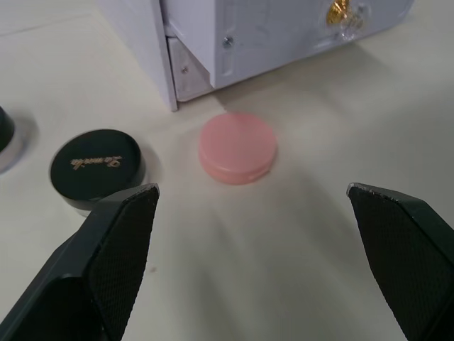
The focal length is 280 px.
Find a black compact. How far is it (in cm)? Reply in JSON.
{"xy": [100, 163], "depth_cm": 16.7}
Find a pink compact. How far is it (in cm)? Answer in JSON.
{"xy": [238, 145], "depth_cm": 19.7}
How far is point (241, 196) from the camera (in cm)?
19.0
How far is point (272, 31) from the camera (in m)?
0.15
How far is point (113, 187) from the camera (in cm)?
15.9
